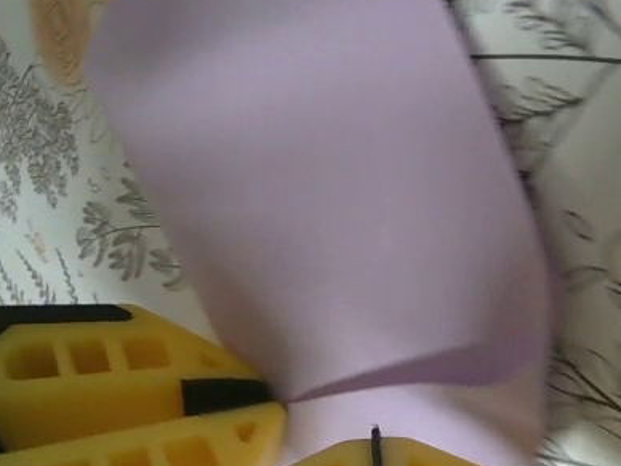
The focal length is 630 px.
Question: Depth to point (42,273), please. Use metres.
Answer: 0.251 metres

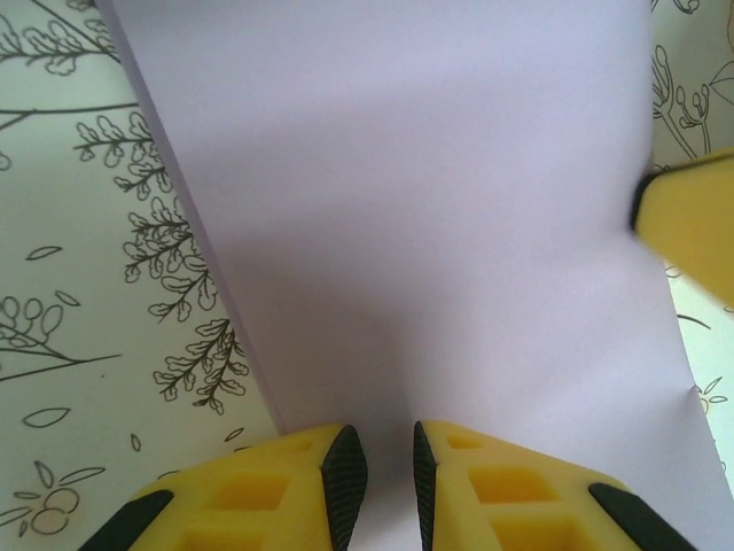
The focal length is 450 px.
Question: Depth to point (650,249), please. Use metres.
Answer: 0.107 metres

